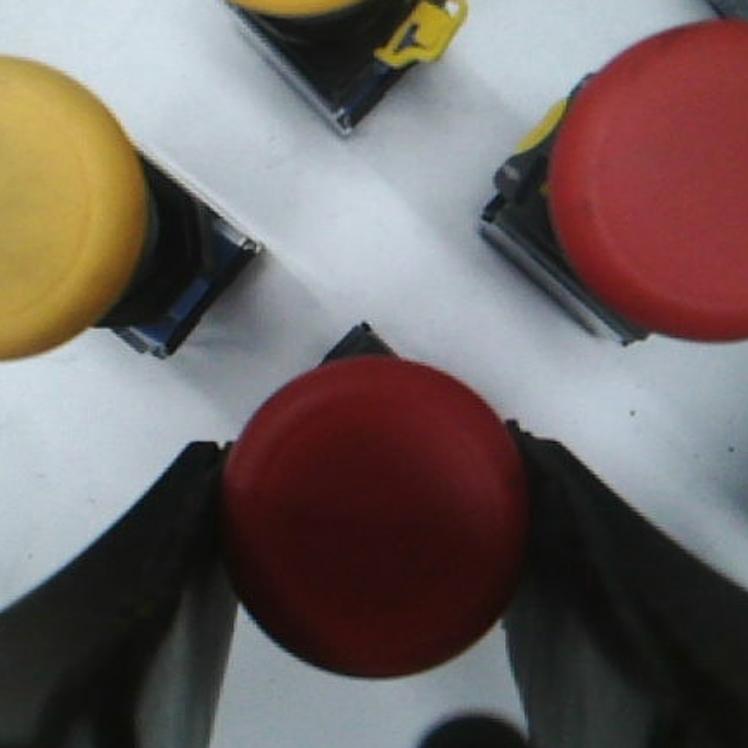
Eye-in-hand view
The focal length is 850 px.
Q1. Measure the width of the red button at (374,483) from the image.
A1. ~3.7cm

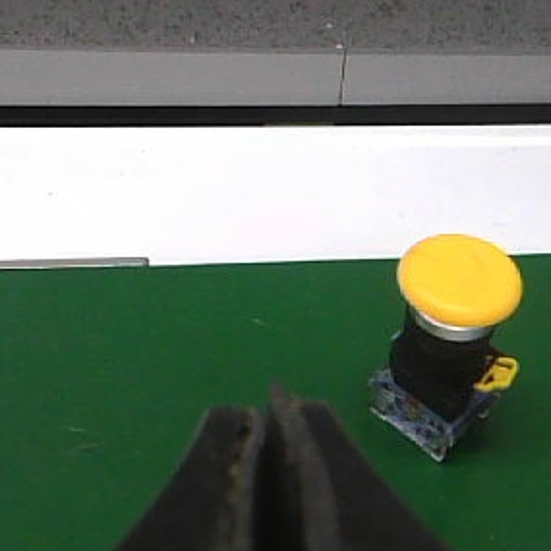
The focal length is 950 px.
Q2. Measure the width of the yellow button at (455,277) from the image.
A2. ~3.8cm

